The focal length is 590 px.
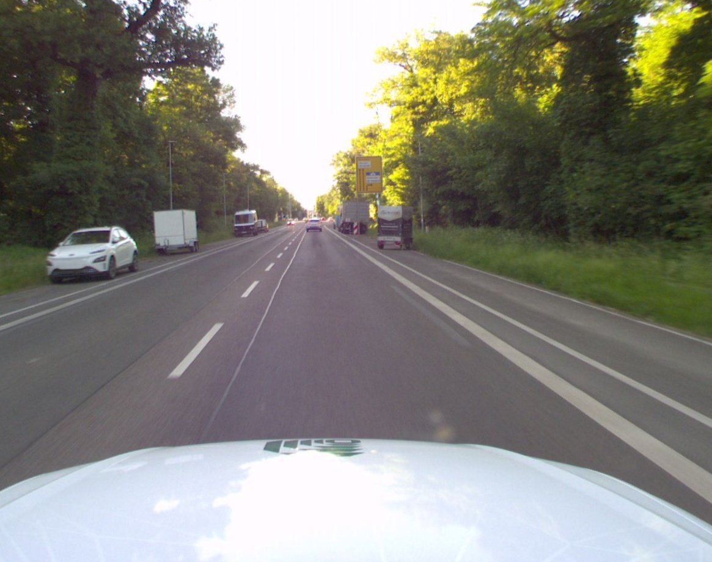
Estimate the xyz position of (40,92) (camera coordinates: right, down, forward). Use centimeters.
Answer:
(-1822, -1065, 3163)

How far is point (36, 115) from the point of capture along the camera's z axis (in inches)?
1204

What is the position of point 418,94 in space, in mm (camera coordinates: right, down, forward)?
(5798, -17500, 55448)

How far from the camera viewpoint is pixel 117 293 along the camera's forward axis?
13184mm

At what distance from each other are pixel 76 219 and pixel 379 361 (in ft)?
93.0

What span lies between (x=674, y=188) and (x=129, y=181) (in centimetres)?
3351

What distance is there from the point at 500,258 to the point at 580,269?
4766mm

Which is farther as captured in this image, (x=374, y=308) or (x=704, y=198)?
(x=704, y=198)

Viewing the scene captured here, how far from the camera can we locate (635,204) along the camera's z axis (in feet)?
63.4

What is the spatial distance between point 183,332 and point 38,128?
97.1ft

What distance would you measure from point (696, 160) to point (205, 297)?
546 inches

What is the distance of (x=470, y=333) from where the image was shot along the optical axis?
808 cm

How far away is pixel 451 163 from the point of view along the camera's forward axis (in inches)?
1588

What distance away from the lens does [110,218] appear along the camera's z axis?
39.2 meters

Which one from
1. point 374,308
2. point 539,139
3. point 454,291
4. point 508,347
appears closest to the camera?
point 508,347

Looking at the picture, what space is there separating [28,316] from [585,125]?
65.2 feet

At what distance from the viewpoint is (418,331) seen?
820 centimetres

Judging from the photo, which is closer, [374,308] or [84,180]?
[374,308]

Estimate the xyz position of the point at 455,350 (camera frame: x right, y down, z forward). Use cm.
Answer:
(111, 77, 707)

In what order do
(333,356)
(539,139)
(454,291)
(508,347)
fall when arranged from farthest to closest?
(539,139)
(454,291)
(508,347)
(333,356)

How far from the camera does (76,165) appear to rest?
28.7m

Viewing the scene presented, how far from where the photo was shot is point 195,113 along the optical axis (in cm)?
6031

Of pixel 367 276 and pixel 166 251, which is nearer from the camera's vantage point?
pixel 367 276
